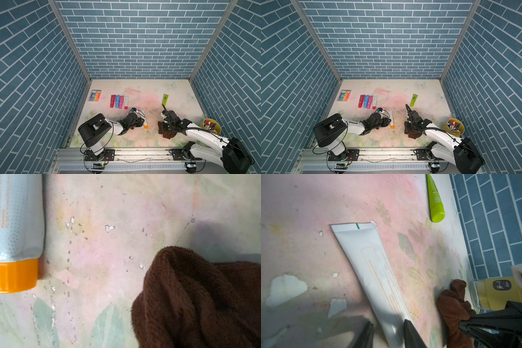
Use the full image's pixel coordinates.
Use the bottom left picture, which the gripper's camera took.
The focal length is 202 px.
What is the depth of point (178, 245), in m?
0.120
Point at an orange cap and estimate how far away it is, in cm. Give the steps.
Position in the image: (12, 276)
Opposite edges: (12, 262), (14, 292)
Span in pixels = sqrt((14 - 12)**2 + (292 - 262)**2) = 30 px
Actual span ~ 2.0 cm
Depth = focal length * actual span / span in pixels = 202 * 2.0 / 30 = 13.5 cm
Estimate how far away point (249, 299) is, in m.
0.097
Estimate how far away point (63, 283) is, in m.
0.149
